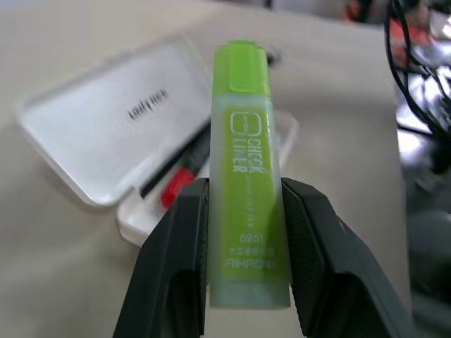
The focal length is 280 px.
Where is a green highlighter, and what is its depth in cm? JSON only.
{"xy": [249, 274], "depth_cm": 7.6}
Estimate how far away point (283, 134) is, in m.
0.272
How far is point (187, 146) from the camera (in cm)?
23.7
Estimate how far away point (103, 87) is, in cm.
19.6
